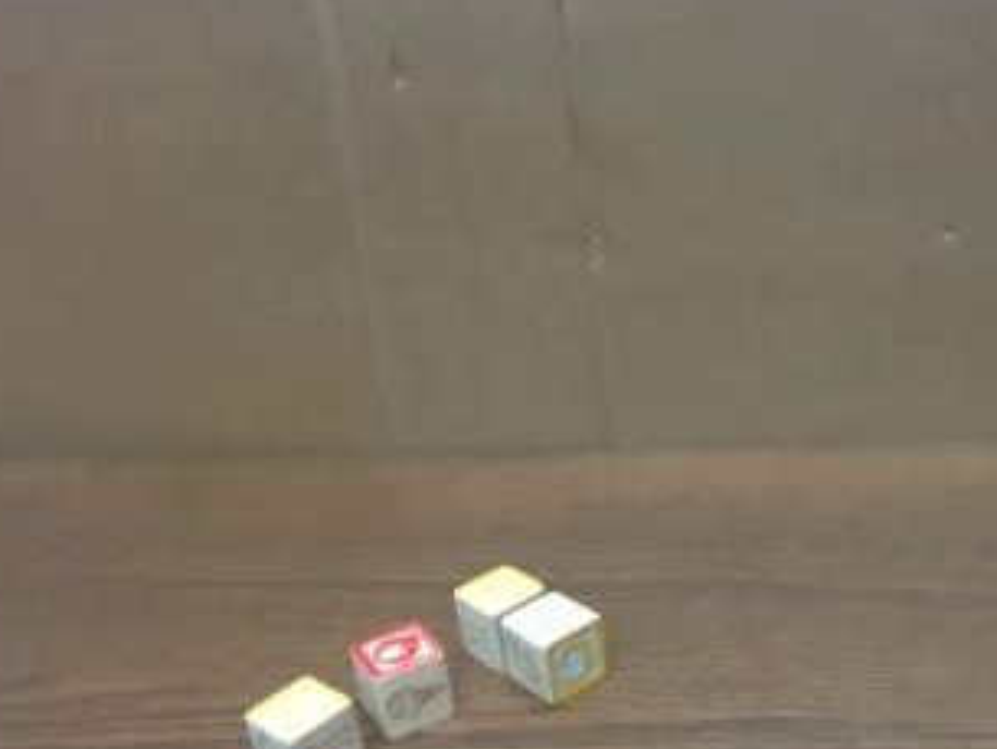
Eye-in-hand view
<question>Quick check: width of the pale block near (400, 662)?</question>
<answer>Around 3.3 centimetres, I'd say.</answer>
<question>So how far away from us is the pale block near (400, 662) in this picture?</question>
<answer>Roughly 41.7 centimetres from the viewpoint.</answer>
